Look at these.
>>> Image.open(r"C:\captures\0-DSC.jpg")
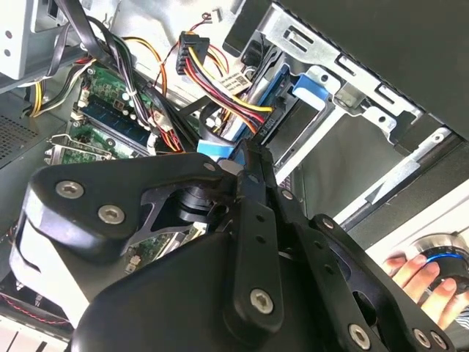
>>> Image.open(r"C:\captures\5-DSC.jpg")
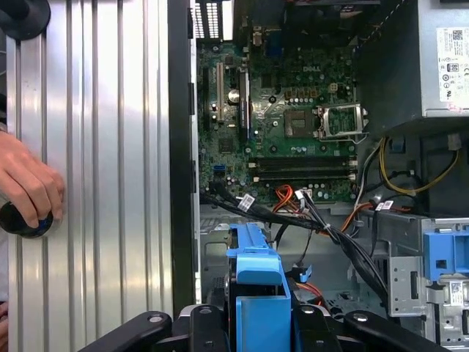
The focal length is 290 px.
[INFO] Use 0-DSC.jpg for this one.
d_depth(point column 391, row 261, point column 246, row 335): 34.2 cm.
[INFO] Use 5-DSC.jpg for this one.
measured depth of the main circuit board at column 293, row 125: 43.6 cm.
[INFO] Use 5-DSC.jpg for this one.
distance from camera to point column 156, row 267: 44.8 cm.
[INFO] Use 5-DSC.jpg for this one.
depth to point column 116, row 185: 44.9 cm.
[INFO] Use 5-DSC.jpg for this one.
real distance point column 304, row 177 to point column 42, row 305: 44.5 cm.
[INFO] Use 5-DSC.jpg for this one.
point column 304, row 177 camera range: 42.2 cm.
